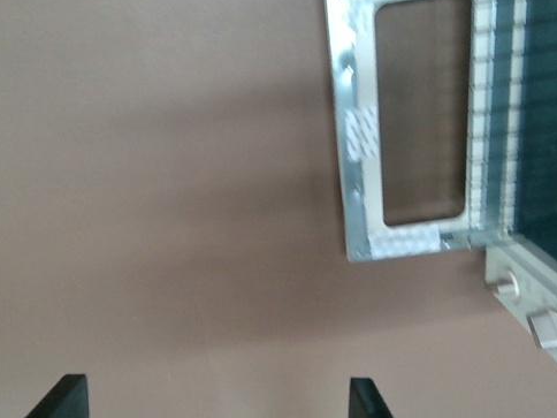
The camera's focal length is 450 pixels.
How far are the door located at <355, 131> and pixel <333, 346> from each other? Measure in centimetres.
about 28.8 cm
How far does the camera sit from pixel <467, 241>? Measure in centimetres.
about 49.1 cm
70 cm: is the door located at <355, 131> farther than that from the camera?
no
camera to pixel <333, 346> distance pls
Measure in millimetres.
about 578 mm
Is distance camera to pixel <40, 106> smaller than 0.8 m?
yes
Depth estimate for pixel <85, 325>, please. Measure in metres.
about 0.537 m
